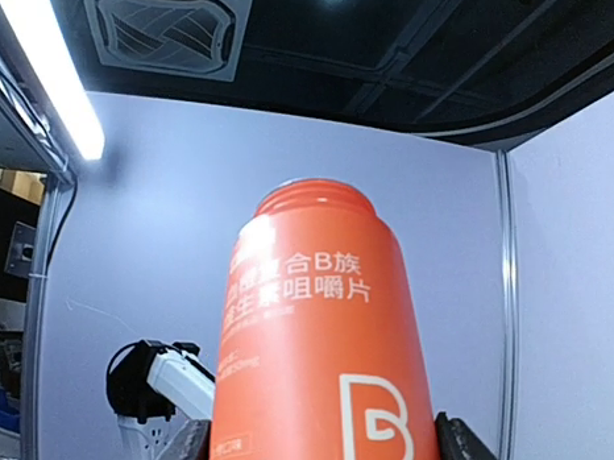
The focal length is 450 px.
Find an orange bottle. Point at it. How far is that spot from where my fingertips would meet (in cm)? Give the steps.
Where the fingertips would meet: at (324, 443), depth ≈ 9.2 cm
Orange bottle: at (324, 438), depth ≈ 7.0 cm
Ahead = object depth - fingertip depth = 7.0 - 9.2 = -2.2 cm
Right of the fingertips ≈ 0.0 cm
Down from the fingertips ≈ -1.4 cm
Straight-line distance = √(ahead² + right² + down²) = √((-2.2)² + 0.0² + (-1.4)²) = 2.6 cm
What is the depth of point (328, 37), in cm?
305.6
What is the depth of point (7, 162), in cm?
373.1
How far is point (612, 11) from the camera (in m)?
2.37
